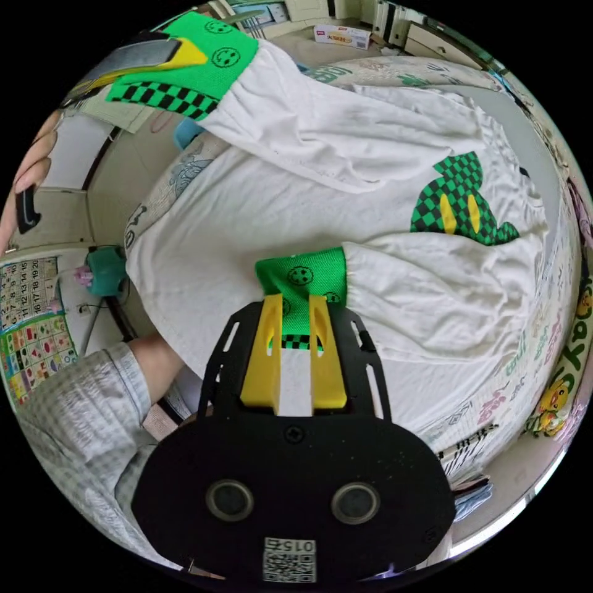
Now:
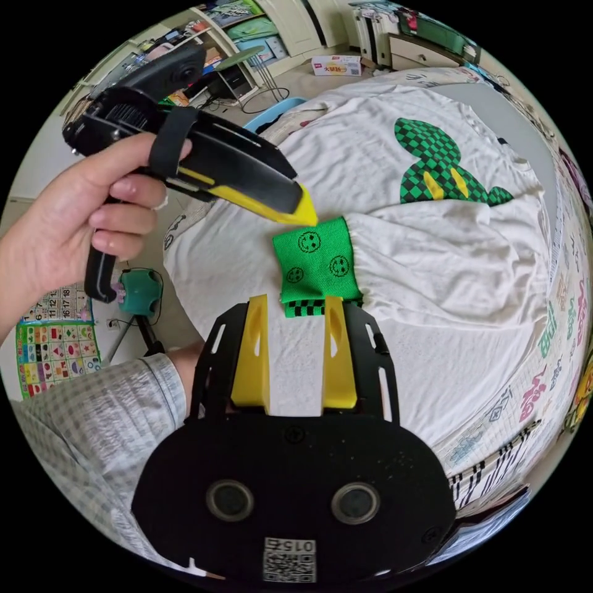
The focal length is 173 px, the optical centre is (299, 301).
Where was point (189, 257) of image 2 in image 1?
[154, 263]
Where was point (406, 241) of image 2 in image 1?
[406, 280]
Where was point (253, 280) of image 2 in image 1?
[231, 301]
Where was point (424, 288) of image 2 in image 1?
[412, 328]
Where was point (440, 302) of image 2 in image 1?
[424, 341]
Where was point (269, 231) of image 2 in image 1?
[250, 247]
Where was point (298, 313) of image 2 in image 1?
[282, 346]
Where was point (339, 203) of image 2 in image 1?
[339, 219]
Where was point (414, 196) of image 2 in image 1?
[425, 224]
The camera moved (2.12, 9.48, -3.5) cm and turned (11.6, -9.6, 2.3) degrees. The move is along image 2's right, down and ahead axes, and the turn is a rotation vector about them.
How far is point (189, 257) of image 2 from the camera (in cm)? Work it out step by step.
In image 1: (154, 263)
Lens distortion: too large to triangulate
Depth by eye ≈ 34.0 cm
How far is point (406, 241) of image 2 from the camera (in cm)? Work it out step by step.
In image 1: (406, 280)
Lens distortion: too large to triangulate
Depth by eye ≈ 22.4 cm
